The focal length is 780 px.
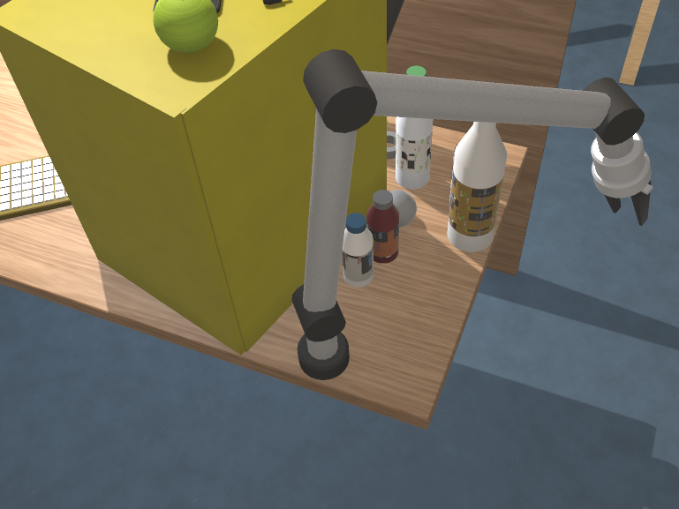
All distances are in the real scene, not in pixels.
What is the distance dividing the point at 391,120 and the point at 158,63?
2.249ft

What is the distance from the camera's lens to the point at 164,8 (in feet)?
2.696

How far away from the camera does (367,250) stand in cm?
117.1

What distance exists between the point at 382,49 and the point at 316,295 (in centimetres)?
36.0

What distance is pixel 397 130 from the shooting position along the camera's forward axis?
4.195 feet

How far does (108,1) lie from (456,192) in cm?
56.1

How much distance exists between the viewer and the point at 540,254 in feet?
6.769

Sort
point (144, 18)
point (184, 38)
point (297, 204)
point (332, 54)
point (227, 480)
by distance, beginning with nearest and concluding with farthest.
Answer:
1. point (332, 54)
2. point (184, 38)
3. point (144, 18)
4. point (297, 204)
5. point (227, 480)

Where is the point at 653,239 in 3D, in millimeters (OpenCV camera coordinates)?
(839, -40, 2077)

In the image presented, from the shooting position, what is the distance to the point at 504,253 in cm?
197.4

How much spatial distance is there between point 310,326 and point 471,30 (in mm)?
783

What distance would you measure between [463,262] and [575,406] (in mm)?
713

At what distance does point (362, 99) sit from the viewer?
0.757 m

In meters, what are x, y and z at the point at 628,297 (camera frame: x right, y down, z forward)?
(0.729, 0.109, 1.964)

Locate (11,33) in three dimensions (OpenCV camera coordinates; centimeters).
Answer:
(-38.5, -25.9, 91.4)

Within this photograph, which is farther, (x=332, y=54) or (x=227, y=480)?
(x=227, y=480)

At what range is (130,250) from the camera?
1.165 meters

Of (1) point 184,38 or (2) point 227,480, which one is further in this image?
(2) point 227,480

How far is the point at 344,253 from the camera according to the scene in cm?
118.2

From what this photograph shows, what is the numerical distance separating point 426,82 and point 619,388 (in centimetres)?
124.6

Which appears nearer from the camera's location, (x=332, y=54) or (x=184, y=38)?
(x=332, y=54)

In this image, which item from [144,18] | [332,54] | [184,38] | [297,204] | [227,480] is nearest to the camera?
[332,54]

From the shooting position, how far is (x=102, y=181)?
3.428 feet
